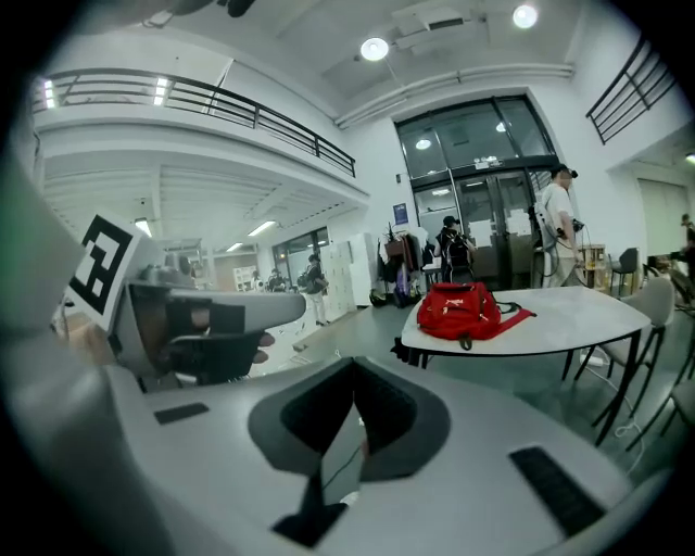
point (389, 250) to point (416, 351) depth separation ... 2.6 meters
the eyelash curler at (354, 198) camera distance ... not in the image
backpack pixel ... (463, 311)
